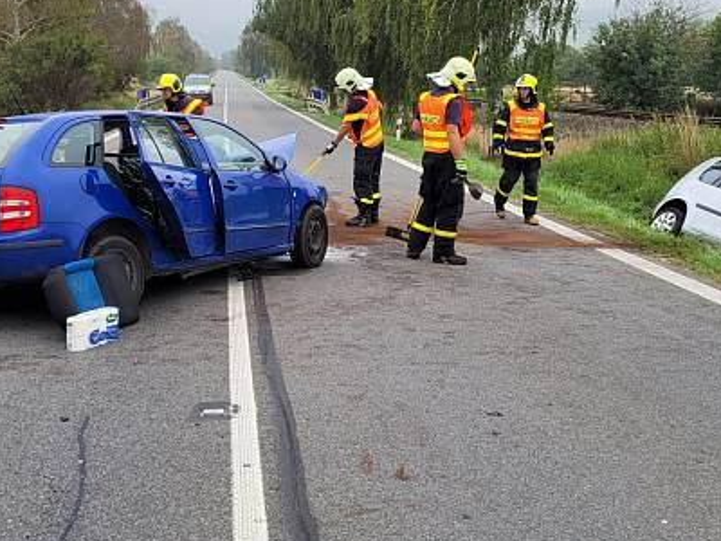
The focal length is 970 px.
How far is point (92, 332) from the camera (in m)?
5.98
